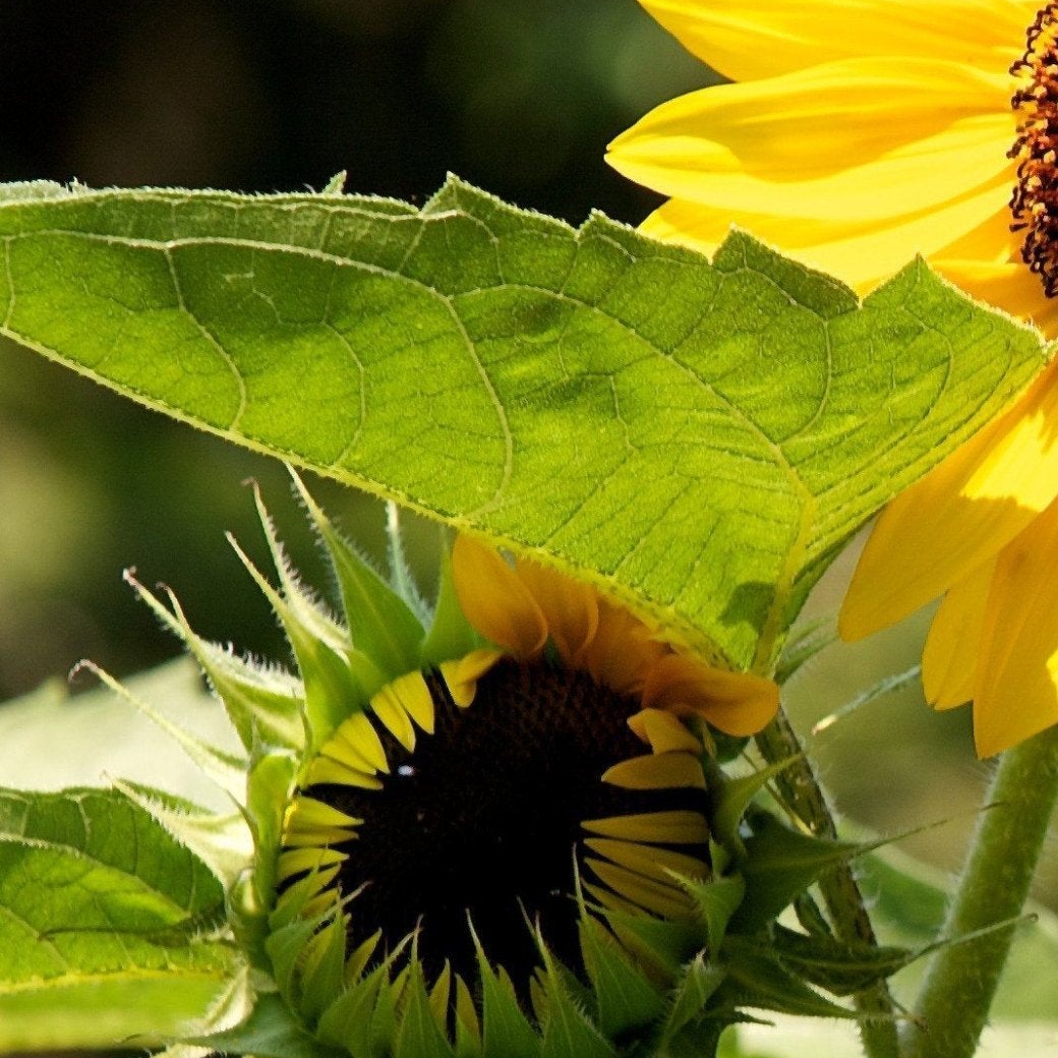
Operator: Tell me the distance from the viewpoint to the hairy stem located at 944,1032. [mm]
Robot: 418
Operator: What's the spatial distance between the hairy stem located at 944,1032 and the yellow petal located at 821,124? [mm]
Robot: 92
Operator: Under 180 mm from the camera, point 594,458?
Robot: No.
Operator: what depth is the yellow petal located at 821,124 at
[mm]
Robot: 423
